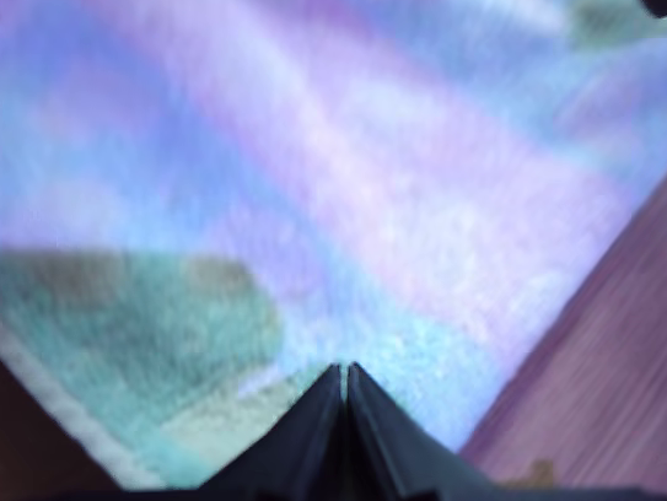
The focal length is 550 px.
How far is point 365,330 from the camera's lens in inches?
5.95

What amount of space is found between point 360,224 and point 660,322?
0.105 m

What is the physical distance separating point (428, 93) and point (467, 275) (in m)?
0.067

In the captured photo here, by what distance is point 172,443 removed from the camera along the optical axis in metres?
0.131

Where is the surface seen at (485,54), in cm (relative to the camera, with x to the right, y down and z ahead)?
(5.3, -6.8, 19.6)

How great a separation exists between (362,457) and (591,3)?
0.200m

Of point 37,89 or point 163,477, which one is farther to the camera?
point 37,89

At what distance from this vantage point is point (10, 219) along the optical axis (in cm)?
14.0

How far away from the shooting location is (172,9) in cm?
17.3

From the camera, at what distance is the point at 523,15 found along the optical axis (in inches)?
8.10

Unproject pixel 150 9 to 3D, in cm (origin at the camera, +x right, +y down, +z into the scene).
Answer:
(-5.6, -7.4, 17.2)

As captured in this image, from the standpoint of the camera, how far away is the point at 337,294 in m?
0.153

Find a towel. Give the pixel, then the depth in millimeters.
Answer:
(329,144), 170 millimeters

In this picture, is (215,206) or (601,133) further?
(601,133)

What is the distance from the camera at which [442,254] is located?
0.155 meters

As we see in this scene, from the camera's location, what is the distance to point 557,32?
0.207m

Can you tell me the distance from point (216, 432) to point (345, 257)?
0.191ft
